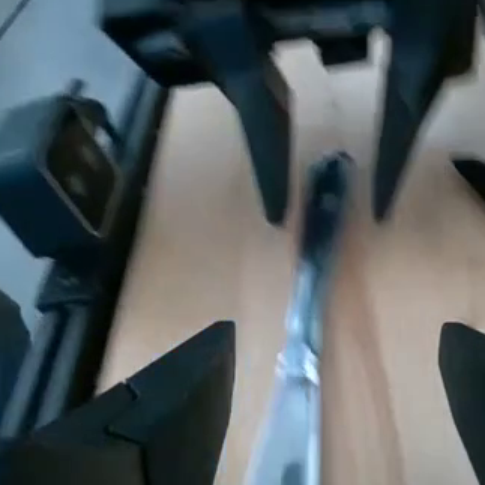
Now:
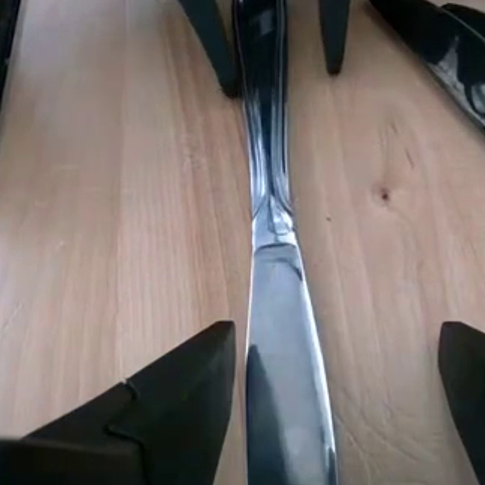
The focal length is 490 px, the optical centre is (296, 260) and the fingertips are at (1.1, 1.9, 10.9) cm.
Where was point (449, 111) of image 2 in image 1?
out of view
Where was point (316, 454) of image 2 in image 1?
out of view
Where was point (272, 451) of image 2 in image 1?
out of view
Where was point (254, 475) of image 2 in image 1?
out of view
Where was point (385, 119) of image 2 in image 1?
[471, 265]
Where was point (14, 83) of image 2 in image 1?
[151, 212]
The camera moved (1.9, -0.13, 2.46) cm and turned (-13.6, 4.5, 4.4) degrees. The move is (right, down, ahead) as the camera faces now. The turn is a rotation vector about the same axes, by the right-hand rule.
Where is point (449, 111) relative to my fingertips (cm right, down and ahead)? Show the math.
In image 1: out of view, so can't triangulate
Estimated depth ≈ 14.1 cm
Right of the camera = (x - centre x) * depth / focal length = (449 - 296) * 14.1 / 490 = 4.4 cm
Down from the camera = (y - centre y) * depth / focal length = (111 - 260) * 14.1 / 490 = -4.3 cm
From the fingertips = (right, down, depth) - fingertips = (4.4, -4.3, 14.1) - (1.1, 1.9, 10.9) = (3.3, -6.2, 3.2) cm
Would closing now pinch that exact spot? no
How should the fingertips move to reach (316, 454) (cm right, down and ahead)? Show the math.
In image 1: out of view, so can't triangulate
Estimated depth ≈ 9.9 cm
Right of the camera = (x - centre x) * depth / focal length = (316 - 296) * 9.9 / 490 = 0.4 cm
Down from the camera = (y - centre y) * depth / focal length = (454 - 260) * 9.9 / 490 = 3.9 cm
From the fingertips = (right, down, depth) - fingertips = (0.4, 3.9, 9.9) - (1.1, 1.9, 10.9) = (-0.7, 2.0, -1.0) cm
Would closing now pinch that exact spot? maybe
